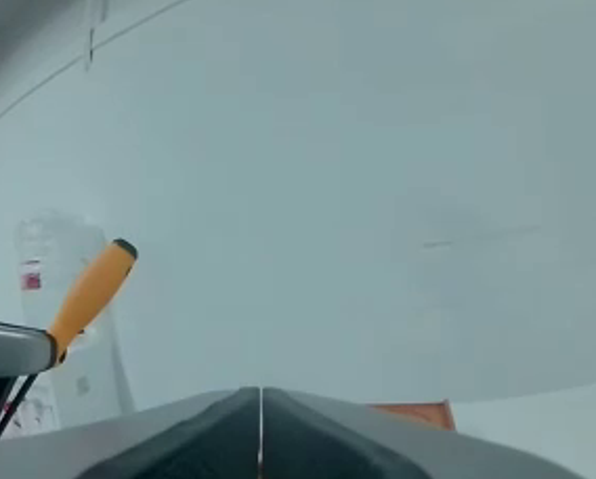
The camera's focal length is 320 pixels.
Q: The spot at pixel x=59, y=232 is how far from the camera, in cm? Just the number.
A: 94.1
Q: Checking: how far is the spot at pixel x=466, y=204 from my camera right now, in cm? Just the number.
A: 77.4
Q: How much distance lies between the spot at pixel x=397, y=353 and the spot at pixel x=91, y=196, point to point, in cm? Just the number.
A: 122.5
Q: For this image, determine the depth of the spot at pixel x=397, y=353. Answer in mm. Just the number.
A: 805
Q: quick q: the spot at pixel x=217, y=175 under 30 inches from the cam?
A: nope
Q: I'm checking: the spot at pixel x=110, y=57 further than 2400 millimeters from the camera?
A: nope
